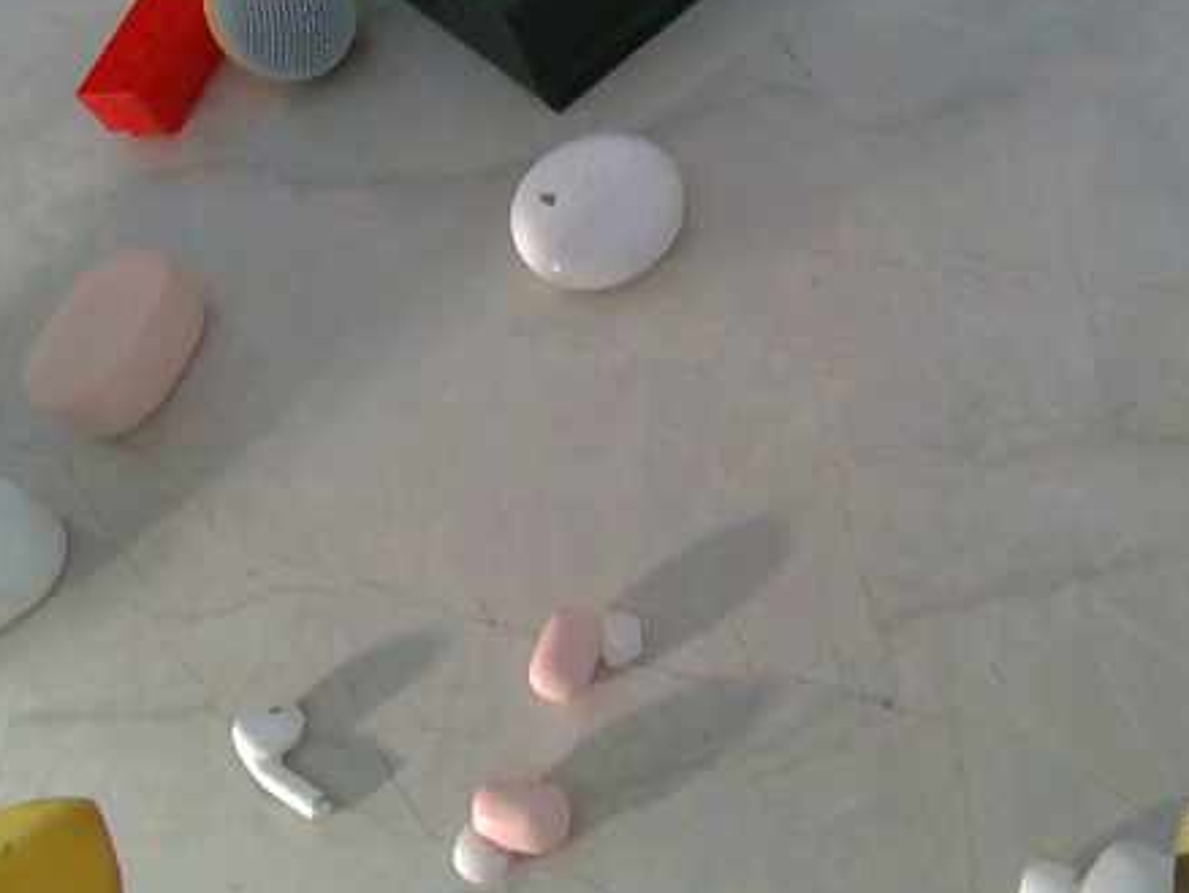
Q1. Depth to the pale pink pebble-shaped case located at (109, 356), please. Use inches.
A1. 12.4

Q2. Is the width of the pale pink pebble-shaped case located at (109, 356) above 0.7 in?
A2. Yes.

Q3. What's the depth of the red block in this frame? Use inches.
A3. 15.4

